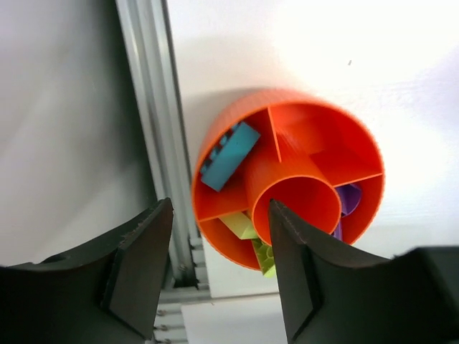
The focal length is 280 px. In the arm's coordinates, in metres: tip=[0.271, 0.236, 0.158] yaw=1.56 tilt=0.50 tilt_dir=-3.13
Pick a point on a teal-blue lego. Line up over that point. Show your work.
Teal-blue lego: at (239, 143)
Going straight down, the gripper lands at: (224, 154)
Gap right in the picture ≈ 0.012 m
Gap up in the picture ≈ 0.009 m
Picture right, in the arm's axes = (cos(yaw), sin(yaw)) = (cos(1.56), sin(1.56)) = (0.011, 1.000)
Picture up, in the arm's axes = (-sin(yaw), cos(yaw)) = (-1.000, 0.011)
Move = gap right · picture right + gap up · picture up = 0.012 · (0.011, 1.000) + 0.009 · (-1.000, 0.011) = (-0.009, 0.012) m
New position = tip + move = (0.271, 0.236) + (-0.009, 0.012) = (0.262, 0.248) m
Distance to move = √((-0.009)² + 0.012²) = 0.015 m
Lined up before the move (within 0.02 m)? 0.015 < 0.02, so yes
